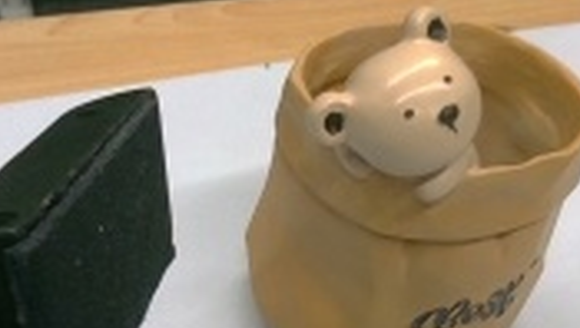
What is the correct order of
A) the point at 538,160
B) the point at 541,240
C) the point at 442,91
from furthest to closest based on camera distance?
1. the point at 541,240
2. the point at 538,160
3. the point at 442,91

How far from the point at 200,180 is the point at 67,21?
0.156 m

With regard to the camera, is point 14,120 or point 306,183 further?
point 14,120

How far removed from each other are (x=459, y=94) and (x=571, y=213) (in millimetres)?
150

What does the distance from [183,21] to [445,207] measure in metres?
0.259

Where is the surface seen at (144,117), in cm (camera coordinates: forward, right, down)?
(10.4, -2.0, -0.7)

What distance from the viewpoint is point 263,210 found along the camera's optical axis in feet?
0.644

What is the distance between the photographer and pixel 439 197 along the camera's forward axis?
14.8cm

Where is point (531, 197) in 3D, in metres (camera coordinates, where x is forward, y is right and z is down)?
(0.161, 0.056, 0.008)

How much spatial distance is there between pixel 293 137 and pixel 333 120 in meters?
0.028

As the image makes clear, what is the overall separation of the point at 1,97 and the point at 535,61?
0.226 m

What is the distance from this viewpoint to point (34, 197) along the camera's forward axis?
0.267 ft

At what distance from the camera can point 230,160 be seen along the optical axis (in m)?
0.271

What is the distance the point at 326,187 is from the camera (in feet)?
0.531

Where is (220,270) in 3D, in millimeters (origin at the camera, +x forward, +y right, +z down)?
(230, -21, 33)

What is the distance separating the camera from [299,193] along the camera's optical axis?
0.569ft

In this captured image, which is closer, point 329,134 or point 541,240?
point 329,134

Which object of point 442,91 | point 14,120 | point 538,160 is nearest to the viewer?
point 442,91

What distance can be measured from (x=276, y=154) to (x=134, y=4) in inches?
61.23

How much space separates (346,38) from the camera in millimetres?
194

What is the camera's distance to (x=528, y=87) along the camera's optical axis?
0.195 metres

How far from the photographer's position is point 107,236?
9.3 cm
